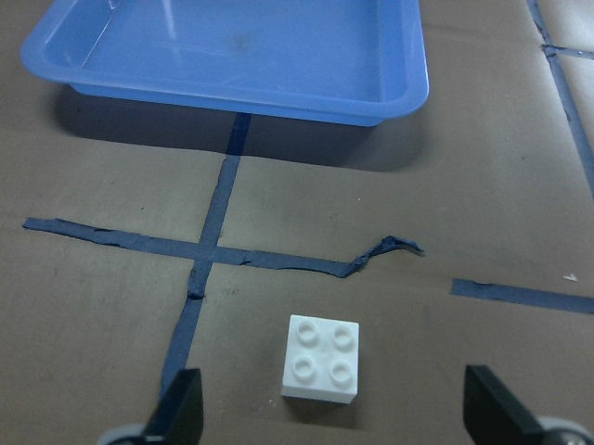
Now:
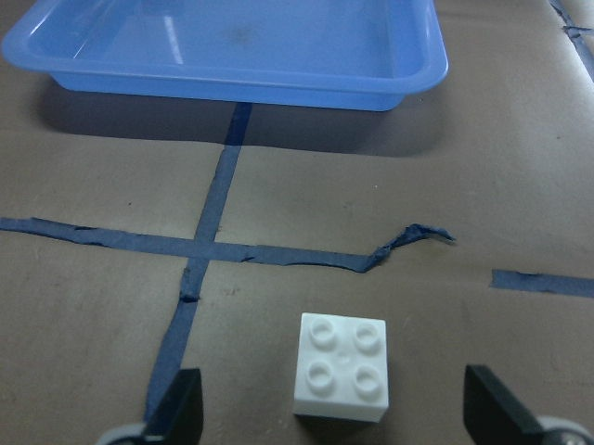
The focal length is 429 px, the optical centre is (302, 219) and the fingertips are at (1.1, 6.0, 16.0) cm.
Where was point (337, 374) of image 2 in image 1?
[317, 366]
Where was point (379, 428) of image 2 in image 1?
[349, 409]
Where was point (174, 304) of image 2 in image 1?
[182, 301]
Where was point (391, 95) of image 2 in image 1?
[374, 118]
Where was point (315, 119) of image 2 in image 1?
[307, 131]
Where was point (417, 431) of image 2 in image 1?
[380, 412]
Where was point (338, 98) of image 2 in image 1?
[327, 117]
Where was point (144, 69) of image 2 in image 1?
[153, 83]
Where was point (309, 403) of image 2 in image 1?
[294, 389]
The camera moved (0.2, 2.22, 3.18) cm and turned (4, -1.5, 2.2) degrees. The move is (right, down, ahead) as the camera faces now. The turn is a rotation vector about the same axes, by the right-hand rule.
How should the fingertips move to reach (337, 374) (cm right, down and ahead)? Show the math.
Match in image 1: (317, 366)
Lens distortion: small
Corrected for the turn = (317, 366) rotated by (-4, 1.5, -2.2) degrees = (335, 400)
Parallax in y = 400 − 374 = 26 px
Pixels from centre = 400 − 219 = 181 px
Depth = (focal length × move down − pixels from centre × move ahead) / parallax = (429 × 2.22 − 181 × 3.18) / 26 = (952.38 − 575.58) / 26 = 376.8 / 26 = 14.5 cm
Right of the camera = (x − centre x) × depth / focal length = (337 − 302) × 14.5 / 429 = 1.2 cm
Down from the camera = (y − centre y) × depth / focal length = (374 − 219) × 14.5 / 429 = 5.2 cm
From the fingertips = (right, down, depth) − fingertips = (1.2, 5.2, 14.5) − (1.1, 6.0, 16.0) = (0.1, -0.8, -1.5) cm
Between the fingers? yes
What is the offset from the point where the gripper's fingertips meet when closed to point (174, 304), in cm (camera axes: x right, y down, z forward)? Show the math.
Match in image 1: (182, 301)
Lens distortion: small
Corrected for the turn = (182, 301) rotated by (-4, 1.5, -2.2) degrees = (196, 336)
Parallax in y = 336 − 304 = 32 px
Pixels from centre = 336 − 219 = 117 px
Depth = (focal length × move down − pixels from centre × move ahead) / parallax = (429 × 2.22 − 117 × 3.18) / 32 = (952.38 − 372.06) / 32 = 580.32 / 32 = 18.1 cm
Right of the camera = (x − centre x) × depth / focal length = (174 − 302) × 18.1 / 429 = -5.4 cm
Down from the camera = (y − centre y) × depth / focal length = (304 − 219) × 18.1 / 429 = 3.6 cm
From the fingertips = (right, down, depth) − fingertips = (-5.4, 3.6, 18.1) − (1.1, 6.0, 16.0) = (-6.5, -2.4, 2.1) cm
Between the fingers? no
